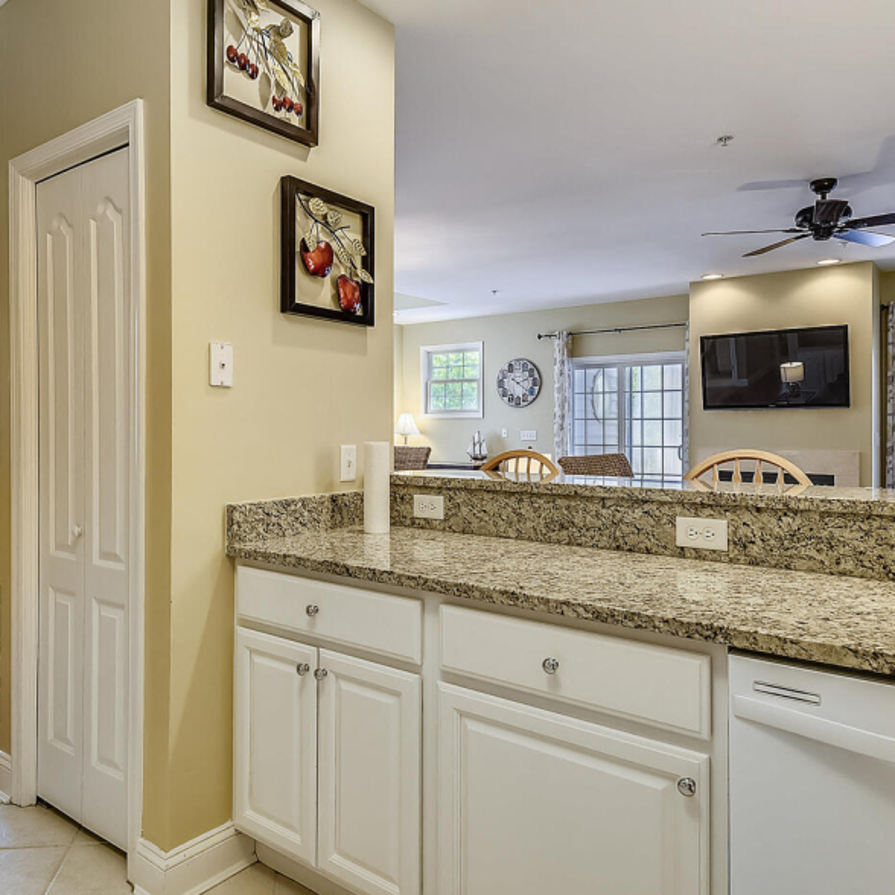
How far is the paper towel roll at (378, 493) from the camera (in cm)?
224.7
